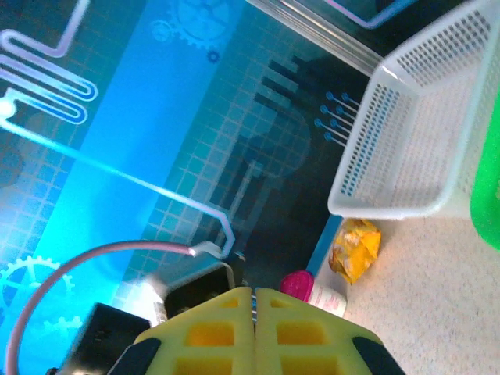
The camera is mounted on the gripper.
Q1. Someone sees this photo reflected in a mirror. Which half, right or left, should they look at to find the part of the green basket near <485, 199>?
A1. left

Q2. Does hugging the right side of the frame give more or less clearance from the green basket near <485, 199> than hugging the left side?
A2. less

Q3. Which way should I slide the picture under the crop box to centre the white basket near <426, 108>, left or right?
A3. left

